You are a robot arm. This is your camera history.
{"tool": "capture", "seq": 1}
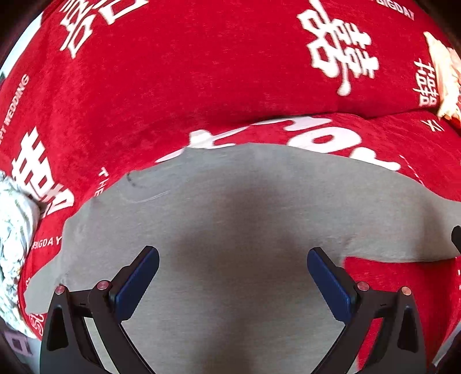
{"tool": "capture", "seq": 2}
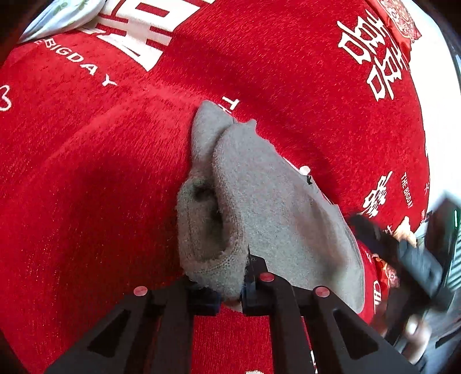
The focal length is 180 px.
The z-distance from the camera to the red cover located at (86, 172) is 10 centimetres.
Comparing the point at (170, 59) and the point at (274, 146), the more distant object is the point at (274, 146).
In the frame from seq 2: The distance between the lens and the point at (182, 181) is 15 centimetres.
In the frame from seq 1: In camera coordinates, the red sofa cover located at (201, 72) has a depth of 21 centimetres.
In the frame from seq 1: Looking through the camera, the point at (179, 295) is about 15 centimetres away.
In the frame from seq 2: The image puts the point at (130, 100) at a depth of 19 centimetres.
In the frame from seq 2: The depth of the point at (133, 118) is 16 centimetres.
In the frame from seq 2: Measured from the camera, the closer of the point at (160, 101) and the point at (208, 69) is the point at (160, 101).
